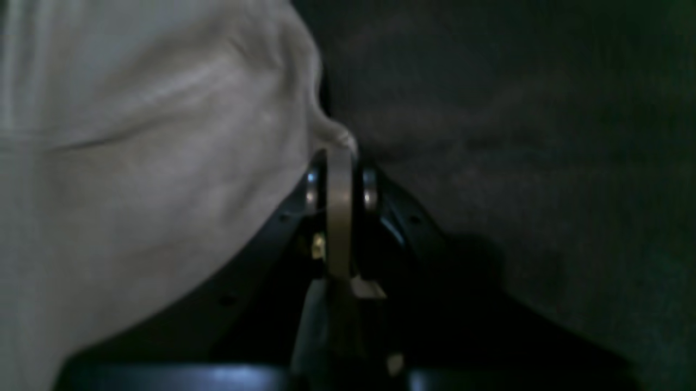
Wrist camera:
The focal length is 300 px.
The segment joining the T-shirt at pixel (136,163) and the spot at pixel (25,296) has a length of 4 inches.
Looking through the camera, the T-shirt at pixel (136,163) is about 6 inches away.
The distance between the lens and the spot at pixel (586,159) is 5 inches.
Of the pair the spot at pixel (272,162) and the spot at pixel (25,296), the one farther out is the spot at pixel (25,296).
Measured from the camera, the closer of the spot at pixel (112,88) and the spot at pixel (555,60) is the spot at pixel (555,60).
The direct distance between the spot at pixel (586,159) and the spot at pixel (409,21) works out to 4 inches.
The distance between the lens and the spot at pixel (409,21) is 5 inches.
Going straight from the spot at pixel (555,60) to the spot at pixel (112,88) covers 8 inches.
